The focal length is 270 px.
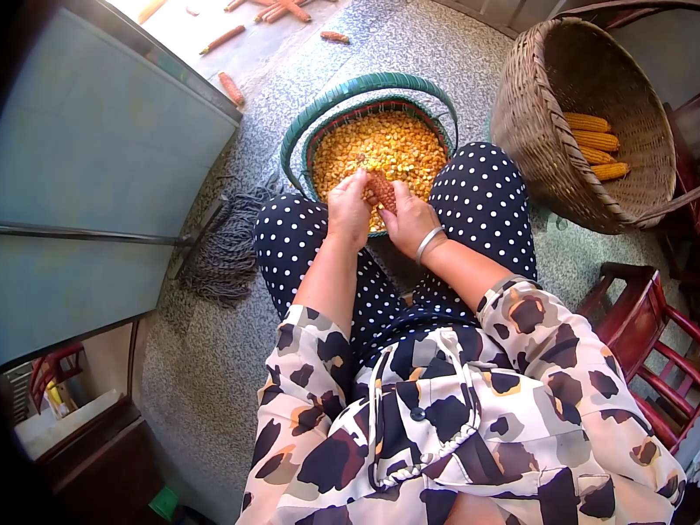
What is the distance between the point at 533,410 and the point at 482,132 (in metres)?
0.764

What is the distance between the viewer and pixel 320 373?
27.6 cm

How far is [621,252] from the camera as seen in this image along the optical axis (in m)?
0.633

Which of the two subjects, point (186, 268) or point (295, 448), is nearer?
point (295, 448)

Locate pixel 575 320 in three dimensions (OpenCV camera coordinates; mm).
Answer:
(229, 63, 201)

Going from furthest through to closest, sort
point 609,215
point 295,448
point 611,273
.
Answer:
point 611,273, point 609,215, point 295,448

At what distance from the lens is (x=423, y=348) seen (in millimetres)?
296

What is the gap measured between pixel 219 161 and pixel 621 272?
4.537 ft

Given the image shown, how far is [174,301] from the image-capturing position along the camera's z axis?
84.9 centimetres

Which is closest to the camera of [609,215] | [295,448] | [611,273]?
[295,448]

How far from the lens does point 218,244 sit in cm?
74.0

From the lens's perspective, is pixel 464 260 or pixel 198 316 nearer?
pixel 464 260

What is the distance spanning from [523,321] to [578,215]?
29.9cm

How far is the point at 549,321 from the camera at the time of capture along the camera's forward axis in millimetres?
217

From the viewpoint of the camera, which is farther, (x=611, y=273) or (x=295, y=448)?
(x=611, y=273)

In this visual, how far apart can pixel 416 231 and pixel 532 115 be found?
0.957 ft

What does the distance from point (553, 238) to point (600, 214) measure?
1.328 ft

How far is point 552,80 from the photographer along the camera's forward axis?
49.1 cm

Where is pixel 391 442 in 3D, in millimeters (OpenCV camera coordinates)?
(25, 133, 165)

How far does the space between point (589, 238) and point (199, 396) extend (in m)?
1.581

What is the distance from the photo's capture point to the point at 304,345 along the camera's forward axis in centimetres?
27.9

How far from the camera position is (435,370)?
10.69 inches

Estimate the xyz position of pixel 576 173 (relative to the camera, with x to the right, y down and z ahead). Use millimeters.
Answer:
(348, -141, 294)
